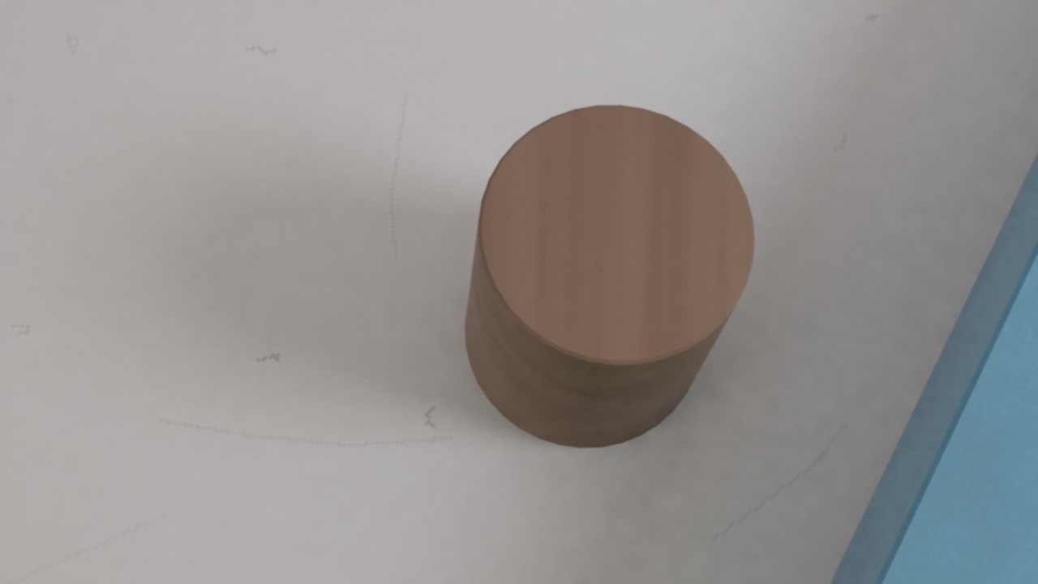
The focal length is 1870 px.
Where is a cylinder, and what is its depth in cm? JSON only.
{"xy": [603, 272], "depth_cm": 28.1}
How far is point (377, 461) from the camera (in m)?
0.322
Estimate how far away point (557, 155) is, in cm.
28.7
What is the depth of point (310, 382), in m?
0.326
